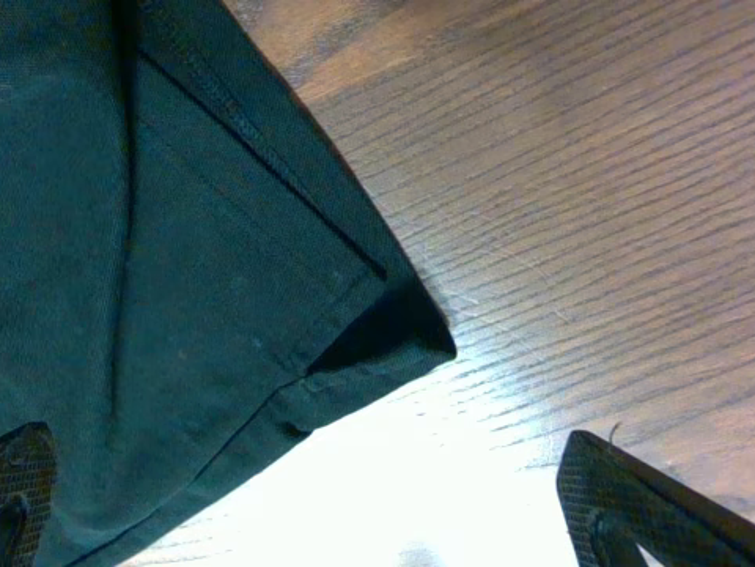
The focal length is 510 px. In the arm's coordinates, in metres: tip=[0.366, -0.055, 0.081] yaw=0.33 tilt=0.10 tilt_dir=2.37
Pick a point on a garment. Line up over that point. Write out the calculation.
Garment: pixel (112, 268)
Going straight down, the gripper lands at: (320, 294)
Gap right in the picture: about -0.075 m
Gap up in the picture: about 0.008 m
Picture right, in the arm's axes = (cos(yaw), sin(yaw)) = (cos(0.33), sin(0.33)) = (0.946, 0.324)
Picture up, in the arm's axes = (-sin(yaw), cos(yaw)) = (-0.324, 0.946)
Move = gap right * picture right + gap up * picture up = -0.075 * (0.946, 0.324) + 0.008 * (-0.324, 0.946) = (-0.074, -0.017) m
Goal = tip + move = (0.366, -0.055) + (-0.074, -0.017) = (0.292, -0.072) m
Distance to move = sqrt((-0.074)^2 + (-0.017)^2) = 0.076 m
Lined up before moving (within 0.02 m)? 0.076 >= 0.02, so no
